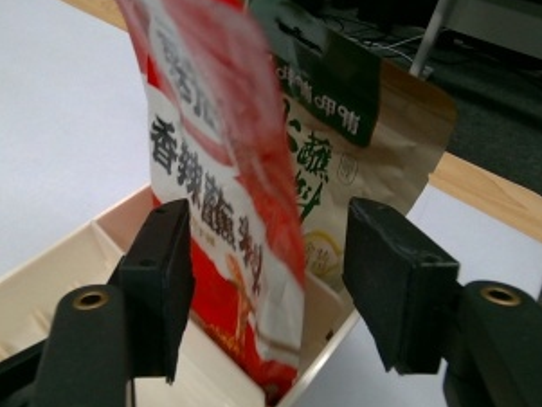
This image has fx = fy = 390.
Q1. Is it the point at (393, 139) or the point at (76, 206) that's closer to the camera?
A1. The point at (393, 139).

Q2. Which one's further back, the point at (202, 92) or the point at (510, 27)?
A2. The point at (510, 27).

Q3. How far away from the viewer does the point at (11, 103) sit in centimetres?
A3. 35.1 centimetres.

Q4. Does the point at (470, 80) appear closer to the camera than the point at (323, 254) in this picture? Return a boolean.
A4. False

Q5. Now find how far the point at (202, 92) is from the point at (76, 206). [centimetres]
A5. 22.4 centimetres.

